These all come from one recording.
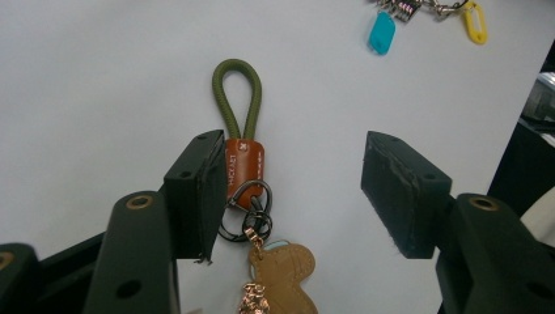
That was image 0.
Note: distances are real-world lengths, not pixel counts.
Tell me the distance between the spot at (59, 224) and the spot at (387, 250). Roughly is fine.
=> 0.18 m.
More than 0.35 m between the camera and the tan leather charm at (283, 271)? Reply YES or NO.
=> NO.
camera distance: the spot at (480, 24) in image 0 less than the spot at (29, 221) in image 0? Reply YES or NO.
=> NO.
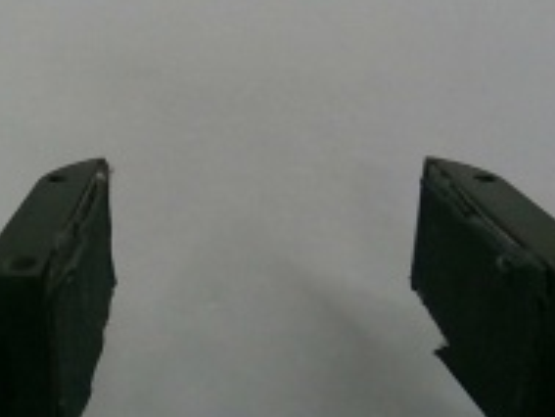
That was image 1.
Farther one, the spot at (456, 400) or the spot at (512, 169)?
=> The spot at (512, 169).
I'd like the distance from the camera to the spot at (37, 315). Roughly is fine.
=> 0.06 m.
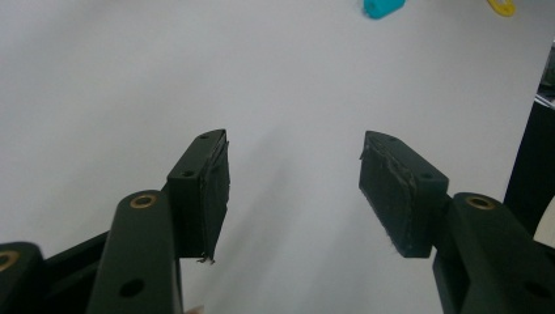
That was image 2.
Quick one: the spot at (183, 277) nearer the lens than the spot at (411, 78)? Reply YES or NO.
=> YES.
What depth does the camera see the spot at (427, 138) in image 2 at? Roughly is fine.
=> 0.19 m.
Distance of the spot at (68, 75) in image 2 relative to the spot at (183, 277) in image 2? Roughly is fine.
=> 0.14 m.
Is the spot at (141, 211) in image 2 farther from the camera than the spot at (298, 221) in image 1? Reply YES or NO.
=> NO.
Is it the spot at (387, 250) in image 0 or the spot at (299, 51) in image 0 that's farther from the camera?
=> The spot at (299, 51) in image 0.
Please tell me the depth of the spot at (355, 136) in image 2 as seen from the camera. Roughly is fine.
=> 0.19 m.
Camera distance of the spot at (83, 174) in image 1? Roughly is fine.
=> 0.09 m.
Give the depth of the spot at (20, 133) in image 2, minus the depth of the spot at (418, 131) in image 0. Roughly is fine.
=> -0.07 m.
